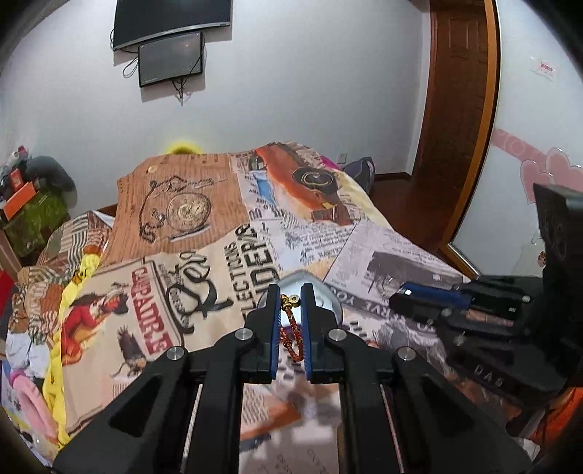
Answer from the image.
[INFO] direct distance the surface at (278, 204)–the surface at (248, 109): 98.7 cm.
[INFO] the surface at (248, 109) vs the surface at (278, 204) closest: The surface at (278, 204).
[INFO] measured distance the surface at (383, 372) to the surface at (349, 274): 28.5 cm.
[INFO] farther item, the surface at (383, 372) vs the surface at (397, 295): The surface at (397, 295).
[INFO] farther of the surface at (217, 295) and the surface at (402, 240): The surface at (402, 240).
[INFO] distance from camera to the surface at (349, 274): 33.8 cm.
